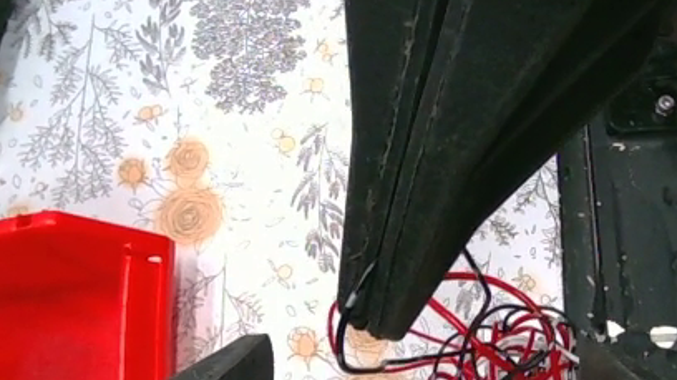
### In a straight line, how far is the red tray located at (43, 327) from the fingertips (mm)?
348

### How far apart are the fingertips and the floral table cover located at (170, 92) (mm)?
381

